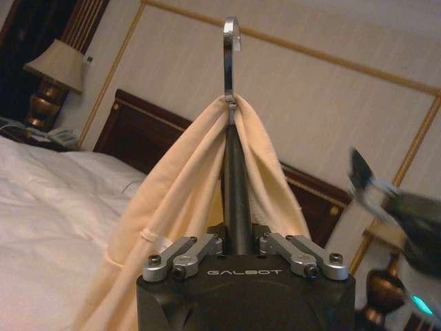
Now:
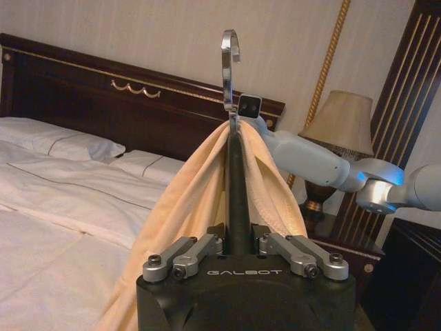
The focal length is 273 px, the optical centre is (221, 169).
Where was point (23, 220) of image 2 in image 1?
[96, 251]
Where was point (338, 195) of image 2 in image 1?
[404, 313]
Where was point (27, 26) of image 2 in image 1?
[139, 86]
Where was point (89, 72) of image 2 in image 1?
[175, 129]
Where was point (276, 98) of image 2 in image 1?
[345, 188]
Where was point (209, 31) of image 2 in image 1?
[290, 114]
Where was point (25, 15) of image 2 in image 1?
[140, 78]
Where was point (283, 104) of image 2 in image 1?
[352, 195]
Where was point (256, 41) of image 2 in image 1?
[334, 130]
